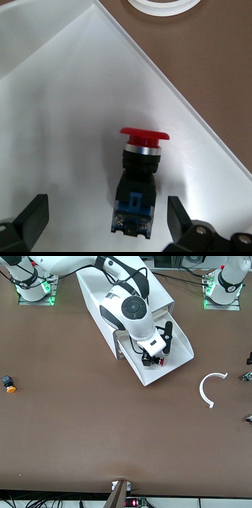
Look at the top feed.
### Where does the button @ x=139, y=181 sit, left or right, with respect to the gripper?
Right.

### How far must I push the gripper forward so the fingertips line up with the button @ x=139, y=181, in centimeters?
Around 1.7 cm.

